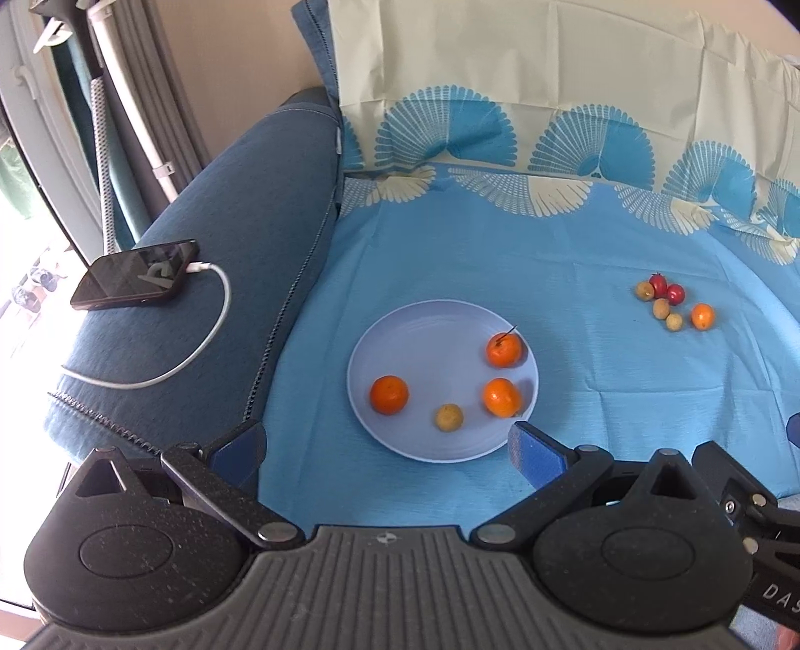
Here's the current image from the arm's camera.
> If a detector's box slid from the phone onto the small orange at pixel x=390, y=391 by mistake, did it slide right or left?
right
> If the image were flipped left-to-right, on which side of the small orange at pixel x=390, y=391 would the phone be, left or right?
right
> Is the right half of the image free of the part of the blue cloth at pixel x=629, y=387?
no
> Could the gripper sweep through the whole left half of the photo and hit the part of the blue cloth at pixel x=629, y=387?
no
